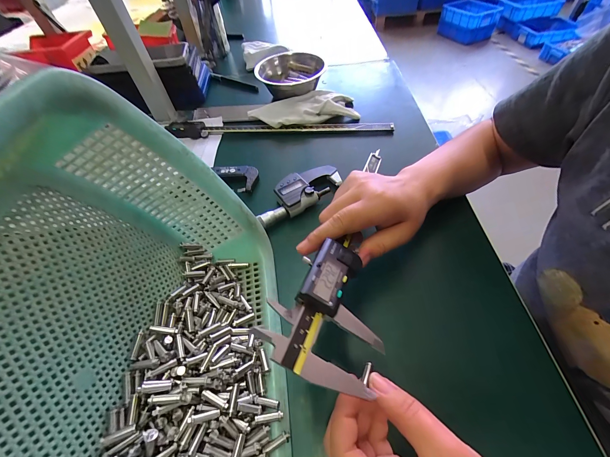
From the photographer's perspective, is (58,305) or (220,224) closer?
(58,305)

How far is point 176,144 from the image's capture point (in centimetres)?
20.9

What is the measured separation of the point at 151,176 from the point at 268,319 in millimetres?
159

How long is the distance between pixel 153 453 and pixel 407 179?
29.3 centimetres

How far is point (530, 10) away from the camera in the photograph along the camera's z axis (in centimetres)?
179.0

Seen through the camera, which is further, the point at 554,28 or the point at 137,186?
the point at 554,28

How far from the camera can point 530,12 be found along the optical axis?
1.791 m

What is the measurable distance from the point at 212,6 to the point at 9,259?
581mm

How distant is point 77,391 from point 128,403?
32 millimetres

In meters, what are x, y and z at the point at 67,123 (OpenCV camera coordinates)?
(-0.142, -0.063, 0.160)

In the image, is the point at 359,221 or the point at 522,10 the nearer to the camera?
the point at 359,221

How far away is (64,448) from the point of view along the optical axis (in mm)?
152

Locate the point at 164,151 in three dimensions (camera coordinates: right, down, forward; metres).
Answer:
(-0.107, -0.059, 0.204)

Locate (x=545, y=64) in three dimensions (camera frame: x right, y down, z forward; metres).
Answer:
(1.467, -1.001, 1.643)

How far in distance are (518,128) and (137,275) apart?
1.183ft

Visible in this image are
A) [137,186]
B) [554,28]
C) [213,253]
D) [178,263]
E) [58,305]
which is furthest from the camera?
[554,28]

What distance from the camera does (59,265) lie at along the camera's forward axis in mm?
171

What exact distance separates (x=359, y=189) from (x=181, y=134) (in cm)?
34.8

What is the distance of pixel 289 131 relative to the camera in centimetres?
43.4

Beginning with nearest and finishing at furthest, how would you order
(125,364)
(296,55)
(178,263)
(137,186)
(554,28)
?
(125,364) < (137,186) < (178,263) < (296,55) < (554,28)

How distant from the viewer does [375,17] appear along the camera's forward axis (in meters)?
2.264

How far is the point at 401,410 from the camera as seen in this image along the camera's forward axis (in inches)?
6.15

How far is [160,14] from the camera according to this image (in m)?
0.761
